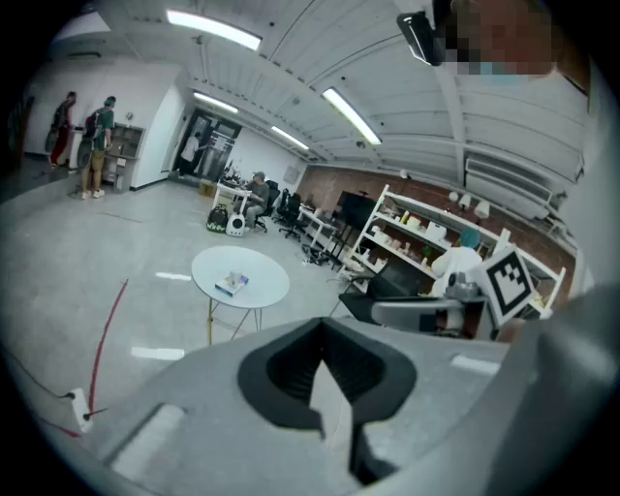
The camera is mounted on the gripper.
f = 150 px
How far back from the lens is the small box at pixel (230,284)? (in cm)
around 56.9 centimeters
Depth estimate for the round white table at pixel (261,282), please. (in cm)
around 72.6 centimeters
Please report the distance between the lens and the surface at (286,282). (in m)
around 0.829 meters
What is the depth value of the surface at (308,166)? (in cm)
around 591.7 centimeters
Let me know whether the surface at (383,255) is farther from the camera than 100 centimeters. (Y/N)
Y
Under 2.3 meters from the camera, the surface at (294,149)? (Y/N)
N
